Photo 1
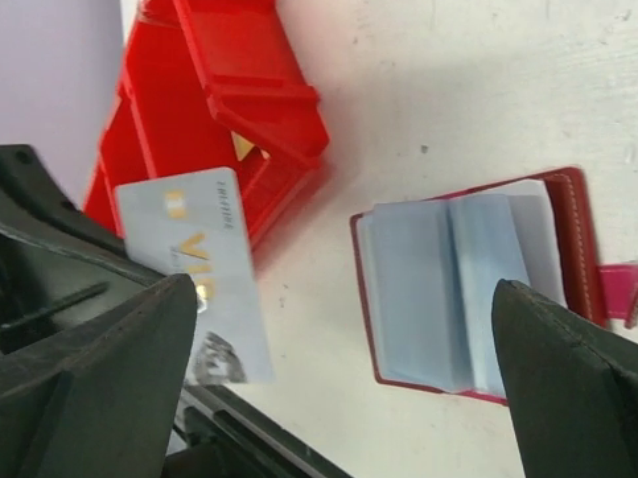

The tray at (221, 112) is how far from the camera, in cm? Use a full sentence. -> The camera is separated from the tray at (221, 112) by 32.6 cm.
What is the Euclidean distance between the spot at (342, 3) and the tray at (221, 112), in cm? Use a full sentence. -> From the spot at (342, 3) to the tray at (221, 112) it is 10.2 cm.
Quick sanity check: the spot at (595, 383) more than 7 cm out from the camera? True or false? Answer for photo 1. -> true
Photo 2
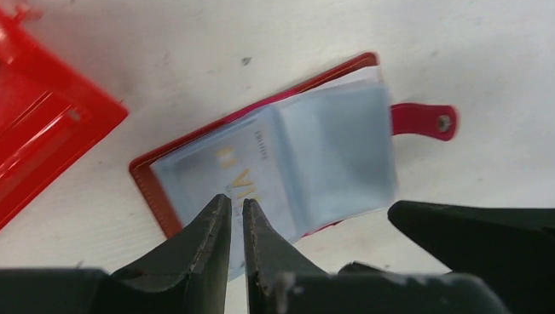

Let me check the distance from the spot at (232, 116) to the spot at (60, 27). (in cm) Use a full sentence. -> A straight line from the spot at (232, 116) to the spot at (60, 27) would be 9.3 cm long.
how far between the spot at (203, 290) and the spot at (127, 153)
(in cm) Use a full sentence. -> Going straight from the spot at (203, 290) to the spot at (127, 153) covers 12.9 cm.
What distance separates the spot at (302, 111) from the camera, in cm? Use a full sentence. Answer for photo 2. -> Seen from the camera, the spot at (302, 111) lies at a depth of 22.0 cm.
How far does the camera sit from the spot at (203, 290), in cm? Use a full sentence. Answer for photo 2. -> Relative to the camera, the spot at (203, 290) sits at a depth of 8.0 cm.
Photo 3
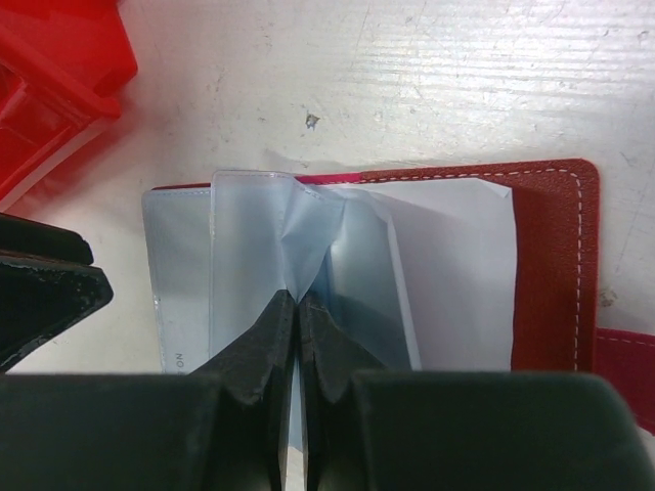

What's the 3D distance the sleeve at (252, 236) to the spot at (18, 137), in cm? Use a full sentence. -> The sleeve at (252, 236) and the spot at (18, 137) sit about 10.1 cm from each other.
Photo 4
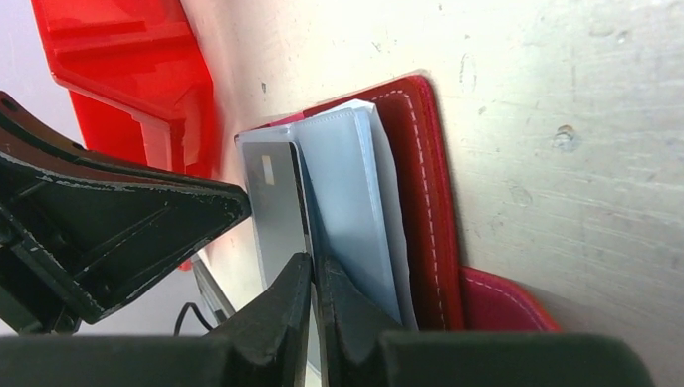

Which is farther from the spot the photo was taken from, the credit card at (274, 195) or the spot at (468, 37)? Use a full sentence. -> Depth comparison of the credit card at (274, 195) and the spot at (468, 37): the farther is the credit card at (274, 195).
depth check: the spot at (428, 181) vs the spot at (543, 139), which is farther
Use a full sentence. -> Depth comparison of the spot at (428, 181) and the spot at (543, 139): the farther is the spot at (428, 181).
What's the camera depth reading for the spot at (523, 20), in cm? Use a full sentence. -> Seen from the camera, the spot at (523, 20) lies at a depth of 6.6 cm.
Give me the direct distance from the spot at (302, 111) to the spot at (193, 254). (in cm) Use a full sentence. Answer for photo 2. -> Measured in 3D, the distance from the spot at (302, 111) to the spot at (193, 254) is 14.7 cm.
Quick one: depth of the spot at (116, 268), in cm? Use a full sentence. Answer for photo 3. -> The distance from the camera to the spot at (116, 268) is 21.6 cm.
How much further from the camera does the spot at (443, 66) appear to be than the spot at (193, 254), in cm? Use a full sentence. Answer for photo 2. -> The camera's distance to the spot at (443, 66) is greater than its distance to the spot at (193, 254) by 17.3 cm.
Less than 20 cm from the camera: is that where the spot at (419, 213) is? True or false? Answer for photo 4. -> true
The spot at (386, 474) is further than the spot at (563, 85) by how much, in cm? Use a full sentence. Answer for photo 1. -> The depth offset of the spot at (386, 474) relative to the spot at (563, 85) is 13.9 cm.
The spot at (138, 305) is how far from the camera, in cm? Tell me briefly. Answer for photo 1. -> The depth of the spot at (138, 305) is 12.0 cm.
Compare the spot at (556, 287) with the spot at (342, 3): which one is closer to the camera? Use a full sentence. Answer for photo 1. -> Comparing the spot at (556, 287) and the spot at (342, 3), the smaller distance from the camera belongs to the spot at (556, 287).
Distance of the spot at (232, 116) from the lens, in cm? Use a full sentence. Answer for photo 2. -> The camera sees the spot at (232, 116) at a depth of 20.6 cm.
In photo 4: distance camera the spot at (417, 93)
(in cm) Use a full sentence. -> The spot at (417, 93) appears at a camera distance of 8.8 cm.
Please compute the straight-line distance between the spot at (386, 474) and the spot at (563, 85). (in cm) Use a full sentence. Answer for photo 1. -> The segment joining the spot at (386, 474) and the spot at (563, 85) has a length of 26.1 cm.
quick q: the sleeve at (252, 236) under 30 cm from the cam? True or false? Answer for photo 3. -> true
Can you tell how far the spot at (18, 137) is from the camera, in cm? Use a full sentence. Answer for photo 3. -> The spot at (18, 137) has a depth from the camera of 16.5 cm.
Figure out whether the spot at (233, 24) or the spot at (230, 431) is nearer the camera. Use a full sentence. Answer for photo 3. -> Out of the spot at (230, 431) and the spot at (233, 24), closest to the camera is the spot at (230, 431).
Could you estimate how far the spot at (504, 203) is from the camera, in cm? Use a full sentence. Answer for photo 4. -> From the look of it, the spot at (504, 203) is 7.9 cm from the camera.
